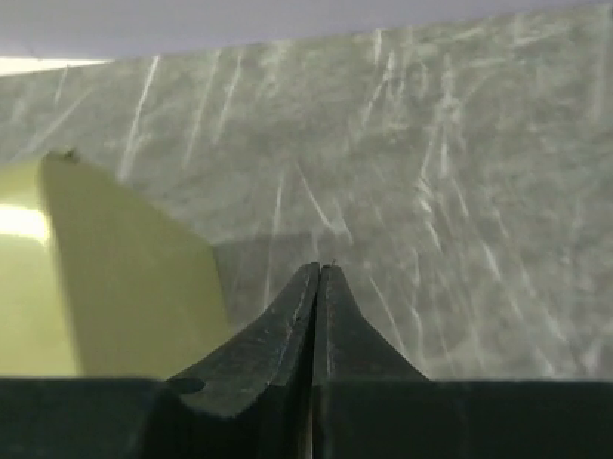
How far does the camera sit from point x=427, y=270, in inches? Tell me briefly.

The estimated depth of point x=427, y=270 from the camera is 14 inches.

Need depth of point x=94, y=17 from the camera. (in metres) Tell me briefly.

The distance from the camera to point x=94, y=17 is 0.41 metres.

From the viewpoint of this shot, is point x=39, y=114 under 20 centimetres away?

No

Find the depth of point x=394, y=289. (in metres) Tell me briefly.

The estimated depth of point x=394, y=289 from the camera is 0.36 metres.

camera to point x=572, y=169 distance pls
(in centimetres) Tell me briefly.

Point x=572, y=169 has a depth from the camera of 37 centimetres.

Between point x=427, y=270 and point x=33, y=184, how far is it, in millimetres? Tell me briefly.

Taking depth into account, point x=33, y=184 and point x=427, y=270 are 243 millimetres apart.

